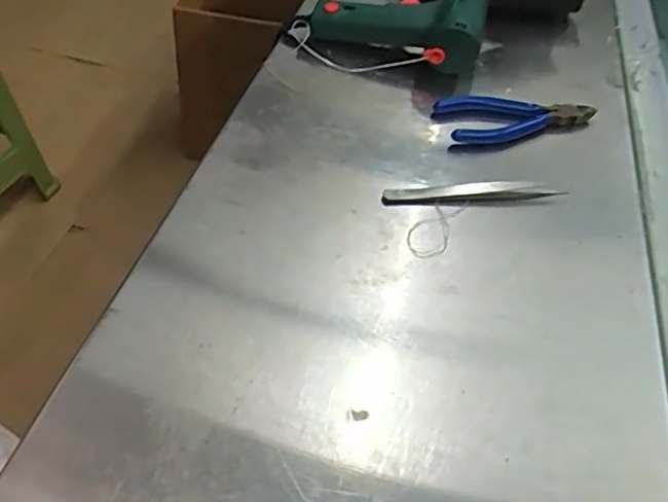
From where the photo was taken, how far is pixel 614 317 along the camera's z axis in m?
0.348

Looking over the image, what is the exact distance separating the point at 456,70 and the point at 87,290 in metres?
0.898

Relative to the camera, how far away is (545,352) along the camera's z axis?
33.7 cm

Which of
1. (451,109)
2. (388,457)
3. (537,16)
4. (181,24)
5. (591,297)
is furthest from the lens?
(181,24)

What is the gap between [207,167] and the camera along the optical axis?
1.353 feet

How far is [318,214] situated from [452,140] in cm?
12.9

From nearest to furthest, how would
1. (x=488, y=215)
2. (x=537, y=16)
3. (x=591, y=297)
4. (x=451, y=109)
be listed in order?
(x=591, y=297) < (x=488, y=215) < (x=451, y=109) < (x=537, y=16)

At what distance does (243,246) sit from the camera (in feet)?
1.231

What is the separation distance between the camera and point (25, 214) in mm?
1331

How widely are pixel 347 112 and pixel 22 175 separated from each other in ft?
3.473

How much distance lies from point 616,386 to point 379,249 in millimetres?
150

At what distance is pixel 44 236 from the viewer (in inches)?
51.75

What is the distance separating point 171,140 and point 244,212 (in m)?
1.152

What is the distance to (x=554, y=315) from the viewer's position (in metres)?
0.349

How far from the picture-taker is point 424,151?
1.490 ft

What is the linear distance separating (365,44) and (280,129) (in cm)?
13.6

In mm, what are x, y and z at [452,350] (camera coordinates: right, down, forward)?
(64, 53, 335)

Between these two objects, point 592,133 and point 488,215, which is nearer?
point 488,215

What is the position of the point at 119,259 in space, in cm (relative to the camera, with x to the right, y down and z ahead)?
(-40.5, 1.7, 117.8)

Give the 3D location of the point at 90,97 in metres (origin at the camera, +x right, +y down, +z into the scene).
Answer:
(-0.645, -0.407, 1.652)

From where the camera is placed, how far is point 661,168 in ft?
1.527

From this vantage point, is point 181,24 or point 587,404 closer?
point 587,404

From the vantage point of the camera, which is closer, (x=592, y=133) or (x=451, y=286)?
(x=451, y=286)
